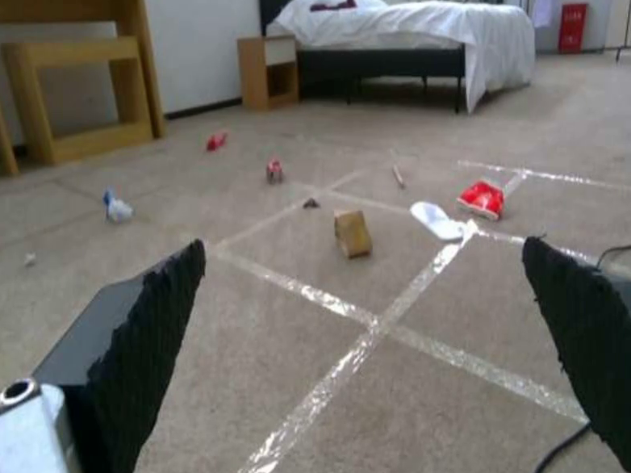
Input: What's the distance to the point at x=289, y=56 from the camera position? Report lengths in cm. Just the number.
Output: 343.7
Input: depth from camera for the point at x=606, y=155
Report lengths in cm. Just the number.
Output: 176.1
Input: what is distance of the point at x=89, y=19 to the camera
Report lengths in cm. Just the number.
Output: 262.5
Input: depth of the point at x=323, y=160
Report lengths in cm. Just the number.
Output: 201.0
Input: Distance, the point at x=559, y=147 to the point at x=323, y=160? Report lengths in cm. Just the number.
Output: 118.5
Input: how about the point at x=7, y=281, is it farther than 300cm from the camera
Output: No.
